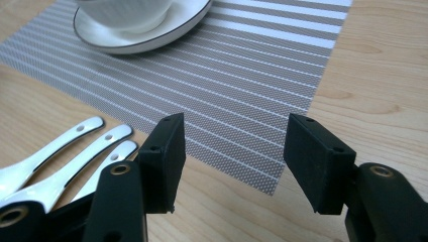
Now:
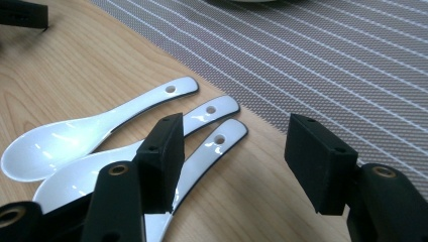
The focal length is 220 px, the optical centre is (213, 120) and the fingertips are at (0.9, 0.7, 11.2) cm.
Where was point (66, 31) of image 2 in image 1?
out of view
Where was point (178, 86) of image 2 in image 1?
[87, 124]
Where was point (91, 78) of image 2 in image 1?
[20, 133]
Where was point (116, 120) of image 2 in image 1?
[38, 160]
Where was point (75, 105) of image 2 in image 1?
[5, 158]
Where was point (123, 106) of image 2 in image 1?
[44, 148]
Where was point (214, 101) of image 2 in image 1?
[112, 130]
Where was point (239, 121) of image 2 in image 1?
[132, 141]
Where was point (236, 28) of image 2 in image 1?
[134, 73]
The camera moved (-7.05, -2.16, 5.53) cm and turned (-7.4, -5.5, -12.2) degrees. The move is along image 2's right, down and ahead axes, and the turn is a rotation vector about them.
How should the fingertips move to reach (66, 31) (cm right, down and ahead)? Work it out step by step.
Same point in image 1: out of view, so can't triangulate
Depth: about 22.8 cm
Right of the camera: about -15.5 cm
Down from the camera: about -9.3 cm
Offset = (right, down, depth) - fingertips = (-15.5, -9.3, 22.8) - (0.9, 0.7, 11.2) = (-16.4, -10.0, 11.6) cm
Between the fingers? no
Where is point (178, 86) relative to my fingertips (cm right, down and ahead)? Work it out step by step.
Same point in image 1: (87, 124)
Lens distortion: small
With the camera's turn undone = (87, 124) rotated by (7.4, 5.5, 12.2) degrees = (117, 72)
Parallax in x = 117 - 178 = -61 px
Pixels from centre = 117 - 213 = -96 px
Depth = (focal length * move right - pixels from centre * move ahead) / parallax = (220 * (-7.05) - (-96) * 5.53) / (-61) = (-1551 - (-530.88)) / (-61) = -1020.12 / (-61) = 16.7 cm
Right of the camera = (x - centre x) * depth / focal length = (178 - 213) * 16.7 / 220 = -2.7 cm
Down from the camera = (y - centre y) * depth / focal length = (86 - 120) * 16.7 / 220 = -2.6 cm
Offset = (right, down, depth) - fingertips = (-2.7, -2.6, 16.7) - (0.9, 0.7, 11.2) = (-3.6, -3.3, 5.5) cm
Between the fingers? no
